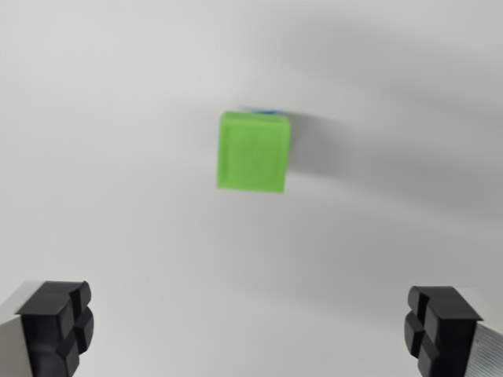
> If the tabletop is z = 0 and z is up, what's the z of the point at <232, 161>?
It's 10.3 centimeters up.
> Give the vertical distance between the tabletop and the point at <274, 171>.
It's 10.4 centimeters up.
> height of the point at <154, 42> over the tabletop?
It's 0.0 centimeters up.
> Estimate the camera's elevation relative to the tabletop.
The camera is at 40.2 centimeters.
